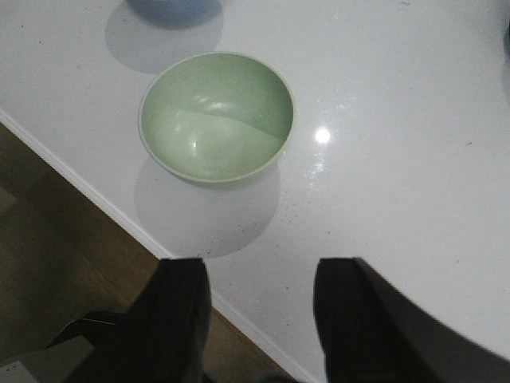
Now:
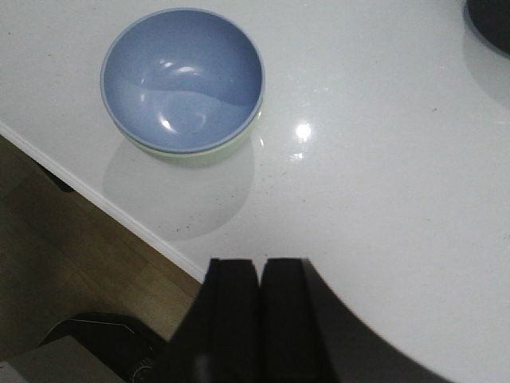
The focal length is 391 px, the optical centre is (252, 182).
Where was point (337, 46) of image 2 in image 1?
[370, 71]
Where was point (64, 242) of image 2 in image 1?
[80, 239]
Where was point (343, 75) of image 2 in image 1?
[375, 101]
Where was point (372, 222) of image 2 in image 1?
[399, 259]
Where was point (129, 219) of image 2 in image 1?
[150, 240]
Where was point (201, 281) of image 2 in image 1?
[219, 310]
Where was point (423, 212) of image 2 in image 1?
[453, 253]
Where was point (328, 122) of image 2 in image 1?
[357, 150]
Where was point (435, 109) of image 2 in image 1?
[470, 143]
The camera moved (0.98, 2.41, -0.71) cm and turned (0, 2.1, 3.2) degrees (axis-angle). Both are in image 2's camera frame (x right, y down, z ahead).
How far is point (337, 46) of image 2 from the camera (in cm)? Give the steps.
Match in image 1: (370, 71)
Lens distortion: small
With the camera's turn undone = (370, 71) rotated by (0, -2.1, -3.2) degrees = (348, 66)
Shift in y = 66 - 46 = 20 px
Pixels from centre = 66 - 182 = -116 px
Depth = (focal length · move down - pixels from centre · move ahead) / shift = (391 · 2.41 - (-116) · (-0.71)) / 20 = (942.31 - 82.36) / 20 = 859.95 / 20 = 43.0 cm
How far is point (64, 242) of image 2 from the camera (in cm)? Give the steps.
Match in image 1: (80, 239)
Lens distortion: small
With the camera's turn undone = (80, 239) rotated by (0, -2.1, -3.2) degrees = (66, 250)
Shift in y = 250 - 242 = 8 px, too small to triangulate
Depth ≈ 112.7 cm
